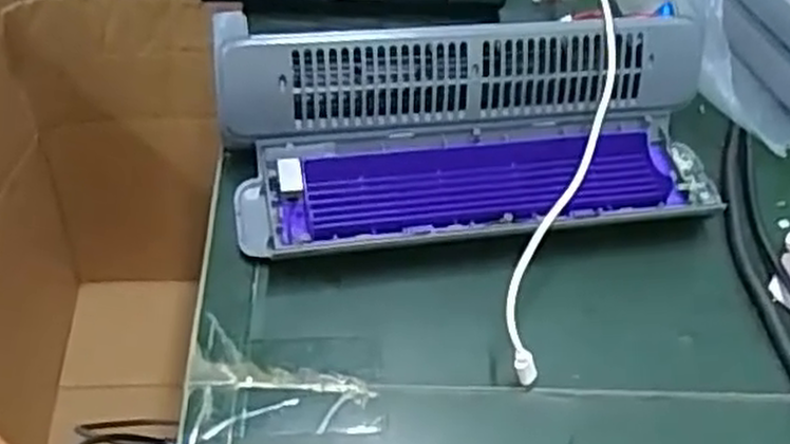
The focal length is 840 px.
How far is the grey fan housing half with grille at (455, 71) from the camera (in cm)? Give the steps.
Endpoints: (216, 77), (697, 77)
Physical size ~ 29.8 cm
Apparent size = 697 - 216 = 481 px
Distance from the camera = focal length * physical size / apparent size = 840 * 29.8 / 481 = 52.0 cm
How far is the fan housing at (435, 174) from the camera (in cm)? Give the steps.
Endpoints: (233, 205), (698, 155)
Physical size ~ 28.5 cm
Apparent size = sqrt((698 - 233)**2 + (205 - 155)**2) = 468 px
Distance from the camera = focal length * physical size / apparent size = 840 * 28.5 / 468 = 51.2 cm
